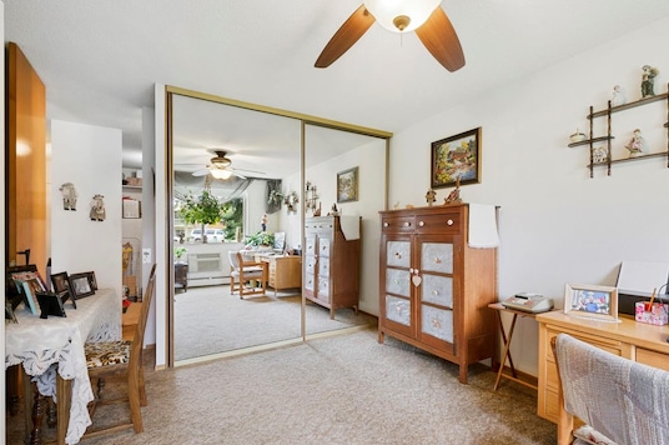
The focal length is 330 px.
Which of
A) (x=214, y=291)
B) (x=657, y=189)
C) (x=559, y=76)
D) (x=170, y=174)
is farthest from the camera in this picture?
(x=214, y=291)

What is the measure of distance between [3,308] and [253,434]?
53.8 inches

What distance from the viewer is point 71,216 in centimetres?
337

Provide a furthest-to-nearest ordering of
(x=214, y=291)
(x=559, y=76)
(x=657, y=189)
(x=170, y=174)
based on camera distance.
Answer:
1. (x=214, y=291)
2. (x=170, y=174)
3. (x=559, y=76)
4. (x=657, y=189)

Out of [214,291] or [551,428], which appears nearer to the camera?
[551,428]

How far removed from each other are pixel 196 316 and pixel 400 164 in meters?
2.87

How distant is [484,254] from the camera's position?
2.72 m

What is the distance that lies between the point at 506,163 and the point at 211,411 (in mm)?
2942

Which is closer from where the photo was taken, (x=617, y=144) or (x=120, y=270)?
(x=617, y=144)

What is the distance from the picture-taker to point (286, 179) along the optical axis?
152 inches

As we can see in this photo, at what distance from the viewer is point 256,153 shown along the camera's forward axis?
12.9 ft

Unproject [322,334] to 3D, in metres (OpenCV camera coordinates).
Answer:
(-0.12, 1.28, 3.79)

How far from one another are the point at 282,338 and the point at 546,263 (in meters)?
2.64

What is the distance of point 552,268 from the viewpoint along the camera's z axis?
7.92 feet

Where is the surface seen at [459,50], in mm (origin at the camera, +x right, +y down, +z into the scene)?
(662, -895, 1702)

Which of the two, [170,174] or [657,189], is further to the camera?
[170,174]

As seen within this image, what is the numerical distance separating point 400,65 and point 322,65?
84 cm

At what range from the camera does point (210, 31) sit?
2153 millimetres

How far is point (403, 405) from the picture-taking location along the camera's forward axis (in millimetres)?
2233

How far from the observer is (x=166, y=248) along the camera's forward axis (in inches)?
117

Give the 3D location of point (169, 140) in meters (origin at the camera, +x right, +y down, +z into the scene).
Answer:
(-1.43, -0.71, 3.00)

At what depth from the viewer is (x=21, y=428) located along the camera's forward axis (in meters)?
2.14

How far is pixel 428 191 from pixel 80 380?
2985 millimetres
